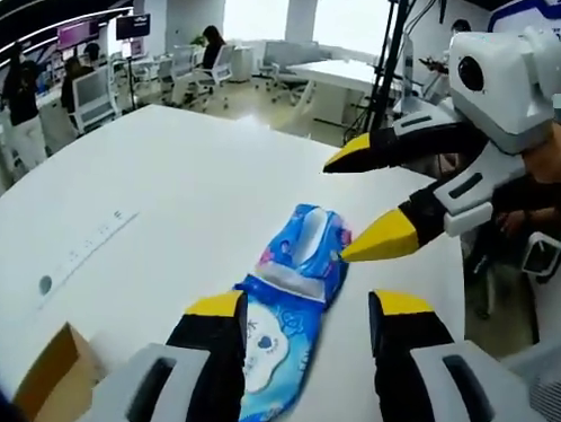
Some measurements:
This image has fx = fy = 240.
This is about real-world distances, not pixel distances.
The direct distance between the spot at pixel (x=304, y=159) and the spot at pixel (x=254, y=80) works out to 4.6 m.
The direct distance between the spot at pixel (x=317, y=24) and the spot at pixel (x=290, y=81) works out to 1.6 m.
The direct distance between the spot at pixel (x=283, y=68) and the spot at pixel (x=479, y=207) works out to 4.0 m.
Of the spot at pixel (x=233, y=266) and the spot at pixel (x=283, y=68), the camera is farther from the spot at pixel (x=283, y=68).
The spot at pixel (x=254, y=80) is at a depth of 4.3 m.
